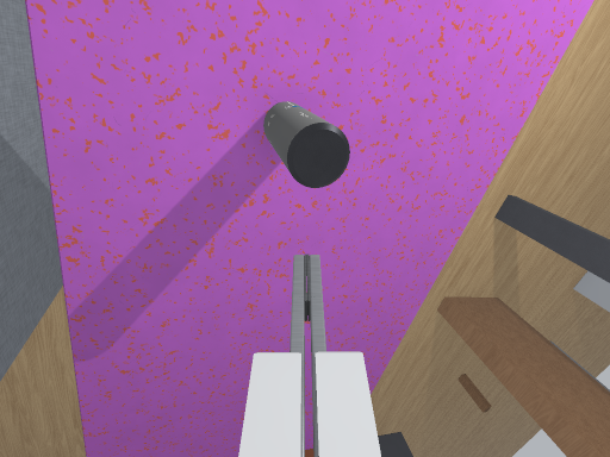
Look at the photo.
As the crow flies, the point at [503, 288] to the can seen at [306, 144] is 88.8 inches.
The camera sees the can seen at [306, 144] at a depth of 8.7 inches.
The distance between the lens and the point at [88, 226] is 13.4 inches.
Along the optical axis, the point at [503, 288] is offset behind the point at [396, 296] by 55.9 inches.
